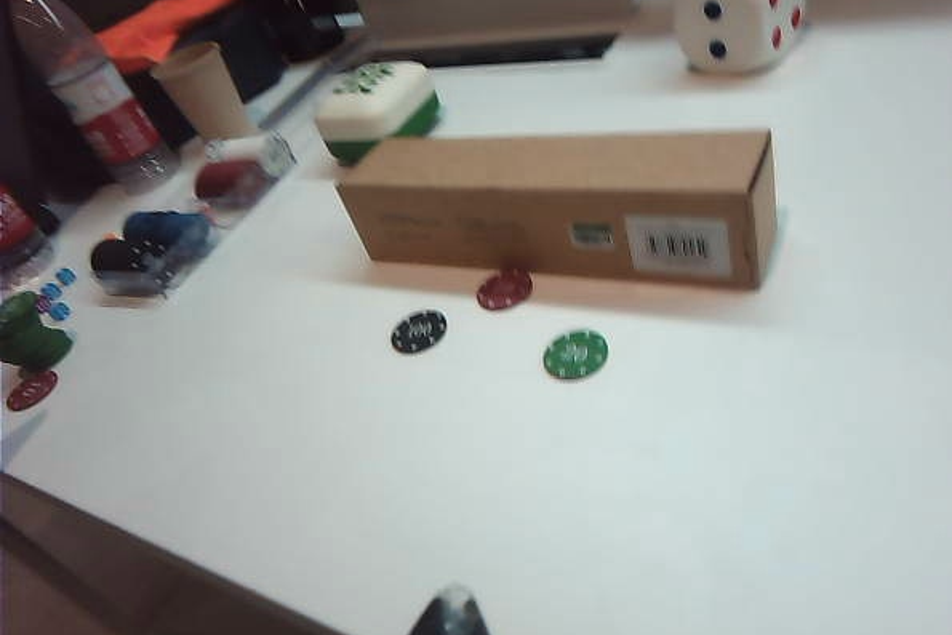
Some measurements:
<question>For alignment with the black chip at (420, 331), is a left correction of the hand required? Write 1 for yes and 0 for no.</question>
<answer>1</answer>
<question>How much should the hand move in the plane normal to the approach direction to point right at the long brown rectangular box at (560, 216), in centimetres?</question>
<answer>Right 2.6 centimetres and down 10.0 centimetres.</answer>
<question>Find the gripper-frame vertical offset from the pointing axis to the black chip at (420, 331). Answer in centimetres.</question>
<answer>Down 17.7 centimetres.</answer>
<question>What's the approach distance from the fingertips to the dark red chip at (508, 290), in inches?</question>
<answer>Approximately 14.2 inches.</answer>
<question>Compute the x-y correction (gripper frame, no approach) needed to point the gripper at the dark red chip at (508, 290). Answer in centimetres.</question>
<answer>Left 0.8 centimetres and down 15.7 centimetres.</answer>
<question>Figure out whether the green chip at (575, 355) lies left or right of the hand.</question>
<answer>Right.</answer>
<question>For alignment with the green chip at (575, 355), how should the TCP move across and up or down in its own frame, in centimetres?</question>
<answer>Right 3.4 centimetres and down 15.9 centimetres.</answer>
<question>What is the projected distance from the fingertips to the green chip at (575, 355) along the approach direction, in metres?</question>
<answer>Approximately 0.288 metres.</answer>
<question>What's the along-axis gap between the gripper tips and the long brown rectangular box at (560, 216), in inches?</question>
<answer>Approximately 13.9 inches.</answer>
